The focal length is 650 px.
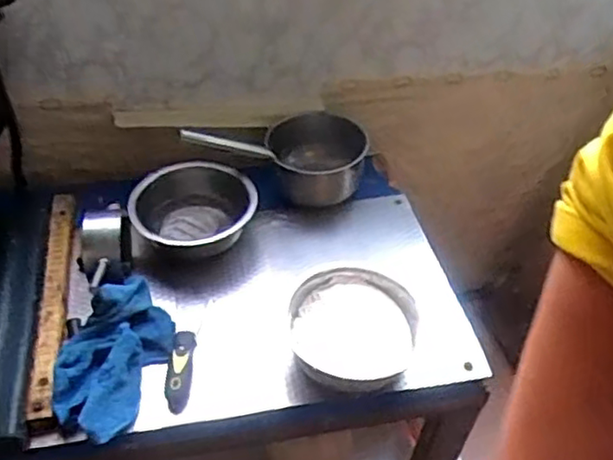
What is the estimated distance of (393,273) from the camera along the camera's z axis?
40.12 inches

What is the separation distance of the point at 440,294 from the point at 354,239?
158 millimetres

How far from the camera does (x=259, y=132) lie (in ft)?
3.63

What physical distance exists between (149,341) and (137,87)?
0.43 metres

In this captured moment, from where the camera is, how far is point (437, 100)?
114.9 centimetres

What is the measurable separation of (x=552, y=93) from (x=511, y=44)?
0.507 ft

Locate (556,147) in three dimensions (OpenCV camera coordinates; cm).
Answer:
(50.0, -16.5, 130.3)

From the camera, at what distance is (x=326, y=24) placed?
1046mm

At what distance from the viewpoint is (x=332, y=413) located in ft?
2.62

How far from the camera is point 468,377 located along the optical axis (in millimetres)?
829

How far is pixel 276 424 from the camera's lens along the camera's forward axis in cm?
78.3

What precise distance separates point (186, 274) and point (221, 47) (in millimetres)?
364

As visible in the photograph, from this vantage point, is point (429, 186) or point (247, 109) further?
point (429, 186)

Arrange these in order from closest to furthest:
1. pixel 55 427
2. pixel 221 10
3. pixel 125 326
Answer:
pixel 55 427 → pixel 125 326 → pixel 221 10

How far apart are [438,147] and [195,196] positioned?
0.47 m

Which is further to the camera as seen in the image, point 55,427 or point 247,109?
point 247,109

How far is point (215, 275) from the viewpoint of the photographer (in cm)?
96.1

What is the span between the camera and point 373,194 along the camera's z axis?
1058 mm

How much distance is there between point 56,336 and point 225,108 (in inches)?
17.90

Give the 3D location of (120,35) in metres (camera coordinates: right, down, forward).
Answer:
(-0.280, -0.293, 0.983)

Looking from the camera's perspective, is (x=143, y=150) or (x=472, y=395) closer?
(x=472, y=395)

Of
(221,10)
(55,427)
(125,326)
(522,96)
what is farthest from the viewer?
(522,96)

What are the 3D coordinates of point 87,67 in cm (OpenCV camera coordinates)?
(-34.0, -25.2, 101.4)
